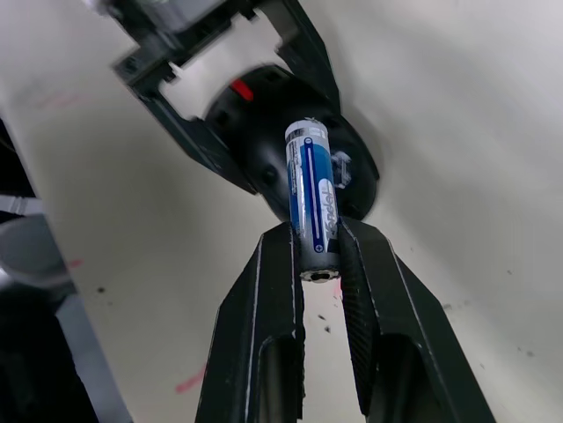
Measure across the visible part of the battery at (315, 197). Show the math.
Actual size ≈ 1.4 cm
Opposite edges: (289, 200), (335, 196)
Apparent size = √((335 - 289)² + (200 - 196)²) = 46 px
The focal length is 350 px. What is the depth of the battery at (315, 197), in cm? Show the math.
Depth = focal length × actual size / apparent size = 350 × 1.4 / 46 = 10.7 cm
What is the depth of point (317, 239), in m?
0.091
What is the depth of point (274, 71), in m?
0.191
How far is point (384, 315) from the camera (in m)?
0.061
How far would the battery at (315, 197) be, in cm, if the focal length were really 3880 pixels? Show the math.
Depth = focal length × actual size / apparent size = 3880 × 1.4 / 46 = 118.1 cm
